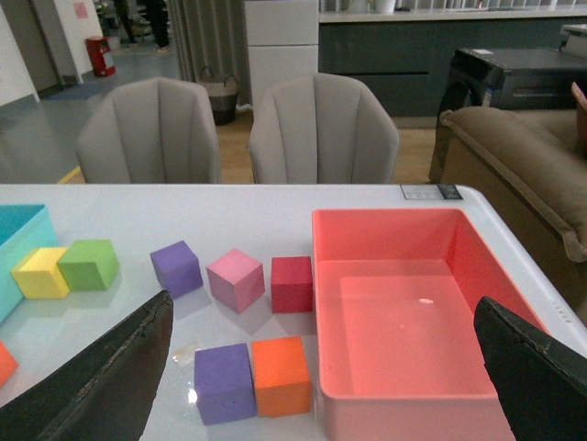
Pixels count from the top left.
What is the Euclidean distance between the spot at (404, 300) and the spot at (493, 174)?
A. 0.97 m
B. 2.00 m
C. 4.13 m
A. 0.97 m
i need the depth for the spot at (272, 106)
A. 0.33 m
B. 1.07 m
C. 0.49 m
D. 0.72 m
B. 1.07 m
In this photo, does the spot at (404, 300) lie less than 0.3 m from the point the shot was taken from?
A. Yes
B. No
B. No
What's the range from the camera to the spot at (556, 298)?
A. 0.57 m
B. 0.17 m
C. 0.31 m
D. 1.05 m
A. 0.57 m
